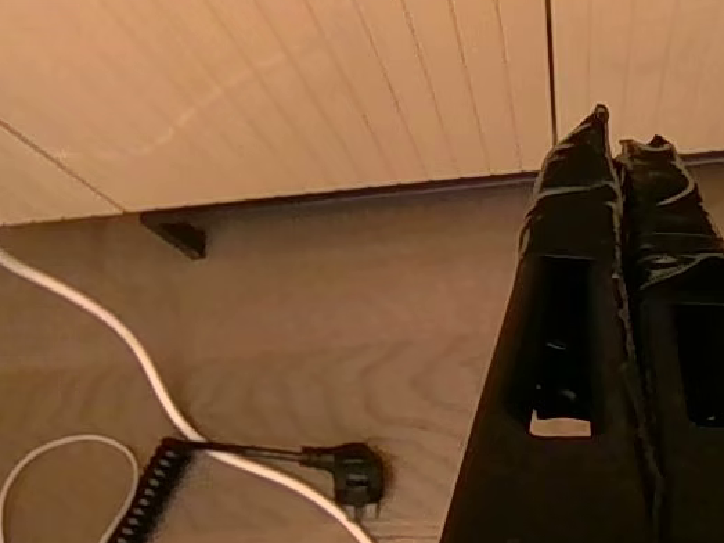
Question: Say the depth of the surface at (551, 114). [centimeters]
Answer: 49.7cm.

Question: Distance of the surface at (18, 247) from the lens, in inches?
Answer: 32.6in.

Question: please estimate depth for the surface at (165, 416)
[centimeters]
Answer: 77.0cm.

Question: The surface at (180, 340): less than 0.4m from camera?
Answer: Nope.

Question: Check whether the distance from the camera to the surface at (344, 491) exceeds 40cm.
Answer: Yep.

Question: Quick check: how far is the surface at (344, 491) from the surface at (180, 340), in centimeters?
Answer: 18.9cm.

